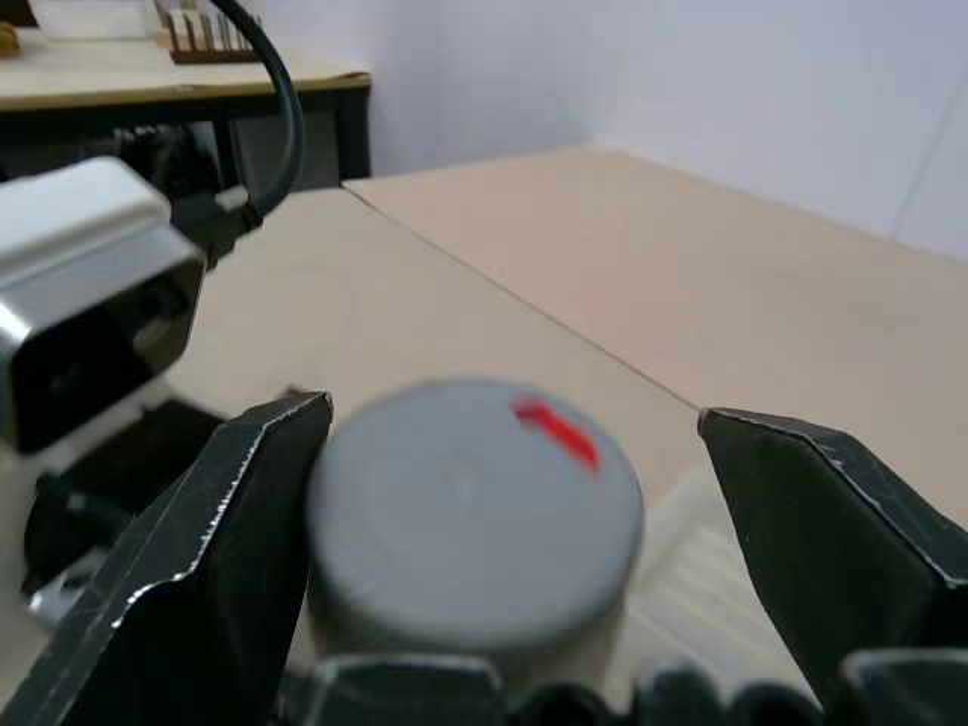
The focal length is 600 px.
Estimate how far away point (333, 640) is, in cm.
7.3
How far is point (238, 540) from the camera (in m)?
0.062
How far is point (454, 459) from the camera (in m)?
0.089
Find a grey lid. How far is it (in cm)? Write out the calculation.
Location: (469, 533)
Opposite edges: (309, 515), (642, 515)
Apparent size = 642 - 309 = 333 px
Real size: about 4.6 cm
Depth = focal length * real size / apparent size = 600 * 4.6 / 333 = 8.3 cm
